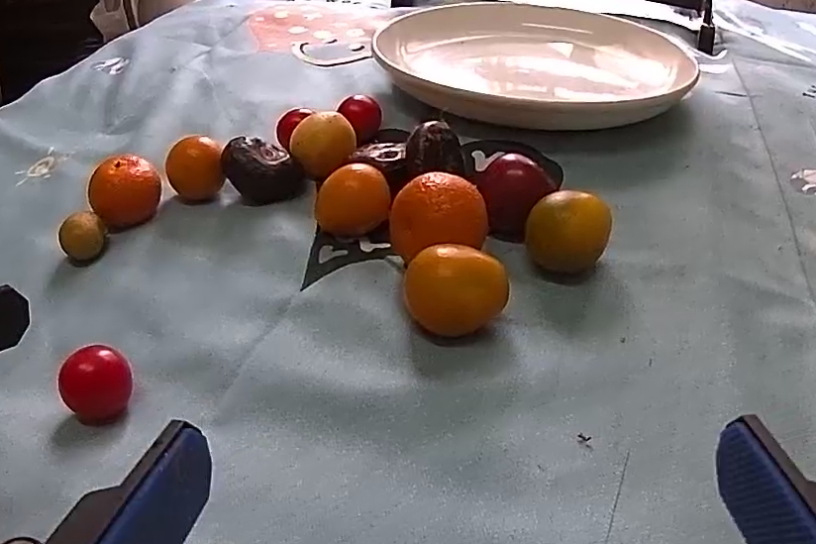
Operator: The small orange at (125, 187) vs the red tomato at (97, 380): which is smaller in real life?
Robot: the red tomato
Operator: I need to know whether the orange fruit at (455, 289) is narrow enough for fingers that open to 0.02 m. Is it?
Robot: no
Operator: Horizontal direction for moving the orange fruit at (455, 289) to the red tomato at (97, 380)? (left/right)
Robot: left
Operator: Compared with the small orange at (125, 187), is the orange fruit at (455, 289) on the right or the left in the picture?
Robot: right
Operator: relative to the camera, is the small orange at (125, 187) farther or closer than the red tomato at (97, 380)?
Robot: farther
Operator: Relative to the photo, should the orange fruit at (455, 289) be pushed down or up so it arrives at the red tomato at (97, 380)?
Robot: down
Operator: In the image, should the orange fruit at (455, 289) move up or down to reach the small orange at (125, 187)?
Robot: up
